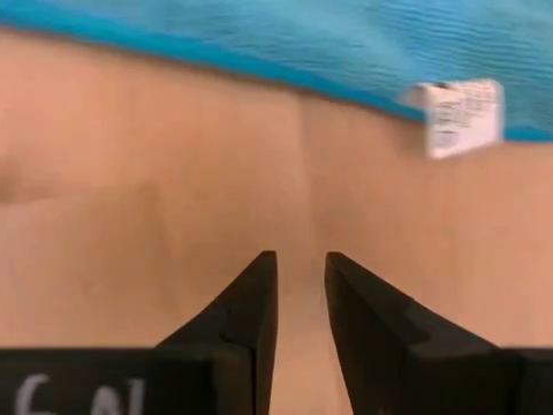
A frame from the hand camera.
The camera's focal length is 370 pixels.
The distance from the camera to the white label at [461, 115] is 0.107m.
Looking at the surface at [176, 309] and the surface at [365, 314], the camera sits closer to the surface at [365, 314].
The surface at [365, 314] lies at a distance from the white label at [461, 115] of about 0.066m.
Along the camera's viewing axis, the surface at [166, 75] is 0.108m out.
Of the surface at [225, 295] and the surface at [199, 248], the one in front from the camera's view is the surface at [225, 295].
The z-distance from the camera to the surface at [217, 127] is 0.112m.
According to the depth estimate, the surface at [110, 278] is 0.116m from the camera.
